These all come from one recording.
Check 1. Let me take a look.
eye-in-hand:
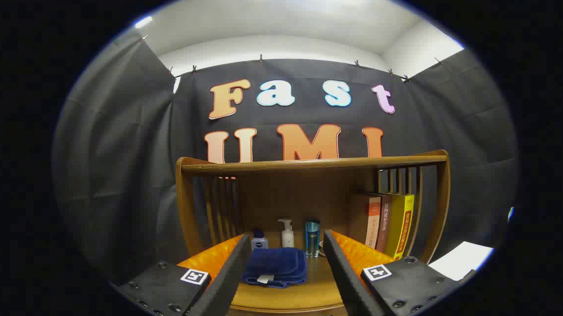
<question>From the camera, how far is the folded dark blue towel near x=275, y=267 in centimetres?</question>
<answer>35.1</answer>
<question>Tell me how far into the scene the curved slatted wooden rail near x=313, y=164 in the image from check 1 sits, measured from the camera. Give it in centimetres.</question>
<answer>23.4</answer>
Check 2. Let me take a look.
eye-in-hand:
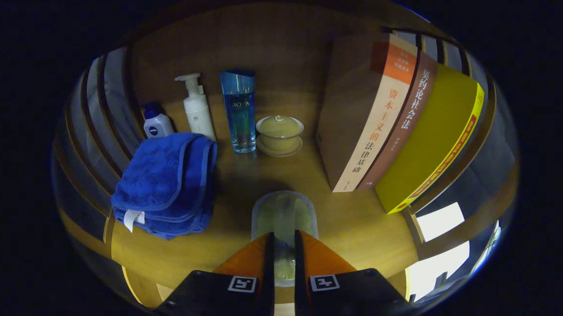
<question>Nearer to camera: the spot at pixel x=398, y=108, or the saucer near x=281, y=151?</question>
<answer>spot at pixel x=398, y=108</answer>
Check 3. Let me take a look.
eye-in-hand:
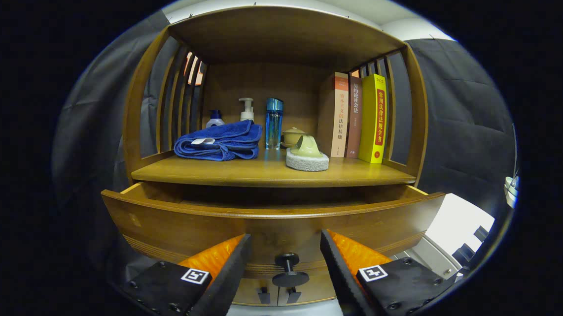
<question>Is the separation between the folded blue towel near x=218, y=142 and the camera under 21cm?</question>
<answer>No.</answer>
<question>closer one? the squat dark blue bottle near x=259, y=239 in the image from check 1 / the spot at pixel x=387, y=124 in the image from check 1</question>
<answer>squat dark blue bottle near x=259, y=239 in the image from check 1</answer>
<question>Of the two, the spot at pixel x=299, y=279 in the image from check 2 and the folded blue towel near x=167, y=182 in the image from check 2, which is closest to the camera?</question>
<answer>spot at pixel x=299, y=279 in the image from check 2</answer>
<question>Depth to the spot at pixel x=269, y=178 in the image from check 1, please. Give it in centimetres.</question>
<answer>58.7</answer>
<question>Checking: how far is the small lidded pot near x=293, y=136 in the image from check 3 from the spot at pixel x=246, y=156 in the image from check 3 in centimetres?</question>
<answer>20.5</answer>
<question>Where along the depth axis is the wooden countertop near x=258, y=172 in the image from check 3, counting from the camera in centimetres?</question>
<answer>24.6</answer>
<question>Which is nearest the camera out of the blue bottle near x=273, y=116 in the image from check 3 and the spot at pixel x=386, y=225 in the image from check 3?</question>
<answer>spot at pixel x=386, y=225 in the image from check 3</answer>
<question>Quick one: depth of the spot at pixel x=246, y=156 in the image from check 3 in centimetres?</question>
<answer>32.9</answer>
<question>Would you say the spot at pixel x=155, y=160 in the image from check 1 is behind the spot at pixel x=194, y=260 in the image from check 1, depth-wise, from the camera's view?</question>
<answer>Yes.</answer>
